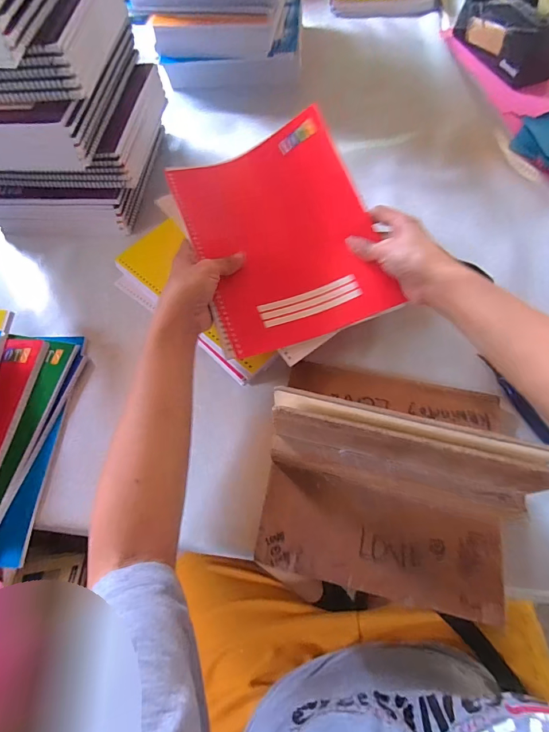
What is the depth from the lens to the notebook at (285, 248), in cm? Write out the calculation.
Edges: (254, 146), (333, 333)
Real size across the view ≈ 22.3 cm
Size in the image = sqrt((333 - 254)^2 + (333 - 146)^2) = 203 px
Focal length ≈ 370 px
Distance from the camera = focal length * real size / size in the image = 370 * 22.3 / 203 = 40.6 cm
